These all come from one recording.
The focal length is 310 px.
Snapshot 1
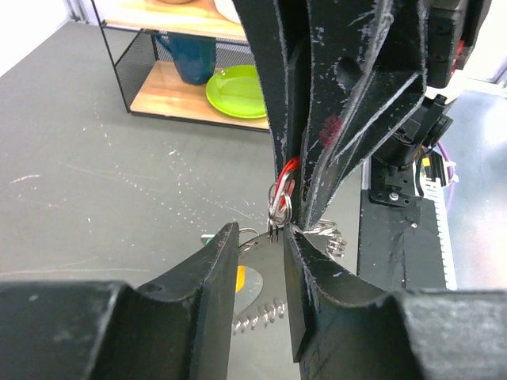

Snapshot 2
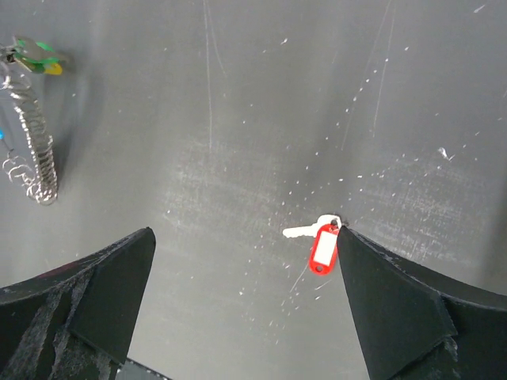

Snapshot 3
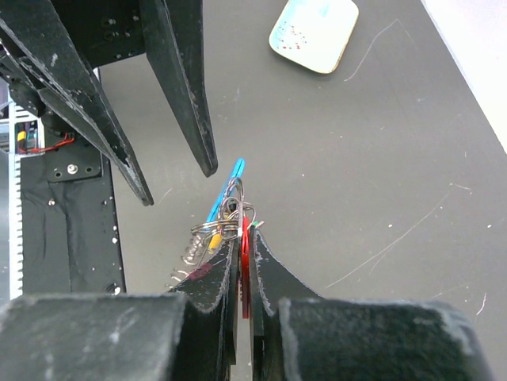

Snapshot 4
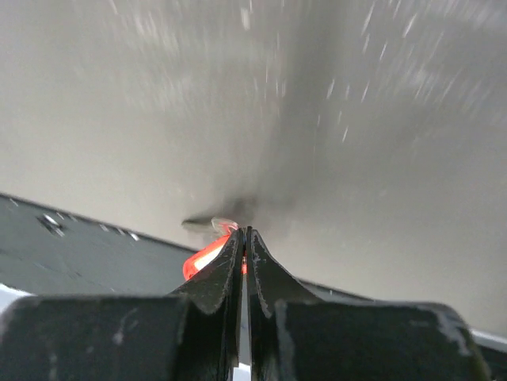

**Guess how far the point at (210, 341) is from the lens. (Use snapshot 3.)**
4.9 cm

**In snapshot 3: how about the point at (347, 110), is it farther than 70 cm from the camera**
no

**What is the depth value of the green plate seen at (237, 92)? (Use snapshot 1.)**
57.5 cm

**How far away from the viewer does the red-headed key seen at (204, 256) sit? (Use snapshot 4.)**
16.3 cm

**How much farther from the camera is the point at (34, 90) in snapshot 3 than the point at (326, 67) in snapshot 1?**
25.5 cm

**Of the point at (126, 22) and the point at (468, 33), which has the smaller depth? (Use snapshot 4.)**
the point at (468, 33)

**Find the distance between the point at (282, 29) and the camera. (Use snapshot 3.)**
58.3 cm

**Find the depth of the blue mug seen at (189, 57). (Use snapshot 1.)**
53.9 cm

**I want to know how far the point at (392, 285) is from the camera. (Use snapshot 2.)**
9.4 cm

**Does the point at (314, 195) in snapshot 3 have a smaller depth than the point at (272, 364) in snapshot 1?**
no

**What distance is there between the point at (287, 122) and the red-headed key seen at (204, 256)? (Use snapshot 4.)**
8.1 cm

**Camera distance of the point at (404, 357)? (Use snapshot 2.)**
8.7 cm

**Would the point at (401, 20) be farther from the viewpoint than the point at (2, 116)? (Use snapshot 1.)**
no

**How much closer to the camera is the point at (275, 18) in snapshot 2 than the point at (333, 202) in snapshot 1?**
20.4 cm

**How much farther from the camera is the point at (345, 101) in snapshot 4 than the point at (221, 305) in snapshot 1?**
3.2 cm

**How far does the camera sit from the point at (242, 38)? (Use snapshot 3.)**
58.1 cm

